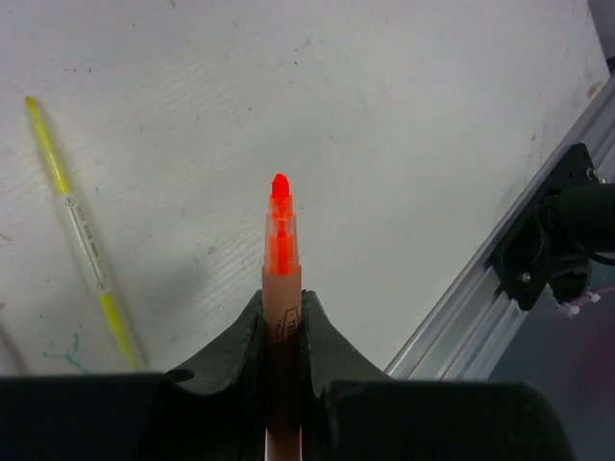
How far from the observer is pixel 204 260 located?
20.5 cm

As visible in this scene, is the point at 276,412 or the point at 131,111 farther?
the point at 131,111

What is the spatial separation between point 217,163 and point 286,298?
13.0cm

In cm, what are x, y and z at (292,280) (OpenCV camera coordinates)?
(-0.6, 1.3, 10.2)

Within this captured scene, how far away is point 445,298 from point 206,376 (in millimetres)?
267

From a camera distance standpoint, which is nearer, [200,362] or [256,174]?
[200,362]

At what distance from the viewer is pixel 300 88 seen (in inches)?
9.33

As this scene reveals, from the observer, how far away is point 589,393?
1.400 ft

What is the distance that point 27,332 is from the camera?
0.165 metres

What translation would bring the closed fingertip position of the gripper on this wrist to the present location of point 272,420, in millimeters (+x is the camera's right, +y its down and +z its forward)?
(-4, 29, -42)

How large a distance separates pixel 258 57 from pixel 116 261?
14.1 centimetres

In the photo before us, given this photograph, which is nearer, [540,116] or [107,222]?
[107,222]

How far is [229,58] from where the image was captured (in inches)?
8.40

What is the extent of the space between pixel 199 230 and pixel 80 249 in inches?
2.23

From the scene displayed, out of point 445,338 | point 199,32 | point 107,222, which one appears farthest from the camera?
point 445,338

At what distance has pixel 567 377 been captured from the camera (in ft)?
1.322

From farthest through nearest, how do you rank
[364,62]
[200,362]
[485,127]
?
1. [485,127]
2. [364,62]
3. [200,362]

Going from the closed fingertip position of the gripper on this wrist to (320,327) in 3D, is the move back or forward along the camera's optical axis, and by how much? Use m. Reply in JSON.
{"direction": "back", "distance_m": 0.046}

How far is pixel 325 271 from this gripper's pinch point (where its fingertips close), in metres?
0.099

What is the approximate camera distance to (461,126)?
31.8cm

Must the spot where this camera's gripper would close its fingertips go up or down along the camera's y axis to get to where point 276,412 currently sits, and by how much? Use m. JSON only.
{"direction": "down", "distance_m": 0.027}

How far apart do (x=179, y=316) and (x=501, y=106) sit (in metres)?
0.332

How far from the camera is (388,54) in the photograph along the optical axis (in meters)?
0.276

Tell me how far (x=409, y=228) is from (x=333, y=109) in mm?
105

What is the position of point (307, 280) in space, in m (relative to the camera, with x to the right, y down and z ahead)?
(-0.004, 0.030, 0.239)

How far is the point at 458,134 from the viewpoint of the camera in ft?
1.034

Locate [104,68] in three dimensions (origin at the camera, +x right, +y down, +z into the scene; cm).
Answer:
(-10.2, -8.1, 18.1)
